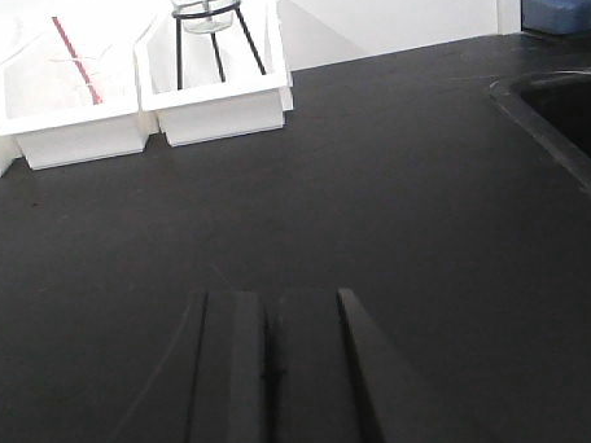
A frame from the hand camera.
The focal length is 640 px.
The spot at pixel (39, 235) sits 53 centimeters from the camera.
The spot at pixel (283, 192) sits 54 centimeters from the camera.
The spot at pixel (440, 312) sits 38 centimeters from the camera.
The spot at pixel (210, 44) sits 79 centimeters from the camera.
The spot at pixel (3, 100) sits 65 centimeters from the camera.
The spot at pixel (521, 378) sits 33 centimeters from the camera.
